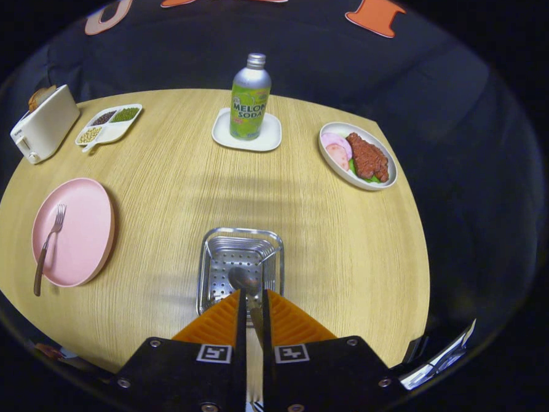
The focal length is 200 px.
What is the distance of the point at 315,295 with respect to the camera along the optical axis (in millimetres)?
255

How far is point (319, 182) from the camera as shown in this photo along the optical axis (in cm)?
35.5

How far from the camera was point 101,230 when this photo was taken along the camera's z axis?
0.718 ft

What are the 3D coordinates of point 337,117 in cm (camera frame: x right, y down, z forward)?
(17.8, -28.0, 48.9)

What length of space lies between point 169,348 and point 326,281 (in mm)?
251

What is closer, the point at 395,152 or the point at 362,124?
the point at 362,124

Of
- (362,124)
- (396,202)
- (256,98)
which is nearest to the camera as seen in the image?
(256,98)

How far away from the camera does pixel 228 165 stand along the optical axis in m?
0.338

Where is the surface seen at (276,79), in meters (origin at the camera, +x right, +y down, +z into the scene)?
(0.019, -0.449, 0.508)

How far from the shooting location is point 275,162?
0.361 meters

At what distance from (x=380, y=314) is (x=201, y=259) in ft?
1.004

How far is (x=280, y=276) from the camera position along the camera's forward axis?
0.254m

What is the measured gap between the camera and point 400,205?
0.375m

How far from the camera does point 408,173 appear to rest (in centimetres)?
67.8

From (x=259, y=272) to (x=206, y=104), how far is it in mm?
455

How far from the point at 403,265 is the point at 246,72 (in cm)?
45.6
